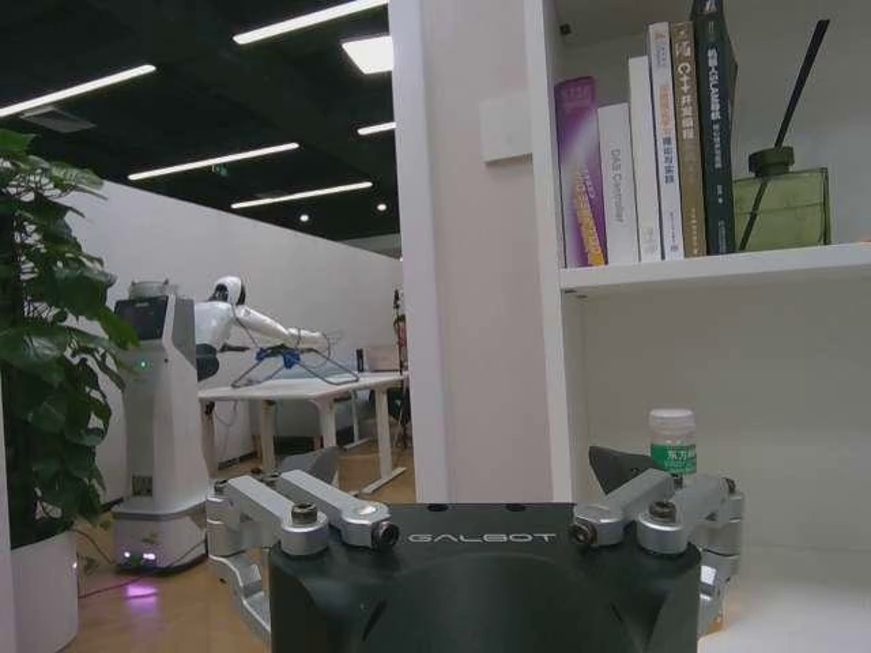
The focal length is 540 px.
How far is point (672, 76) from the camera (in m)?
0.517
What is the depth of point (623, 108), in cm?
53.7
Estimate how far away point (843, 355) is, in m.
0.633
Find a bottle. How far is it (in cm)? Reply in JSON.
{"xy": [672, 425], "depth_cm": 49.4}
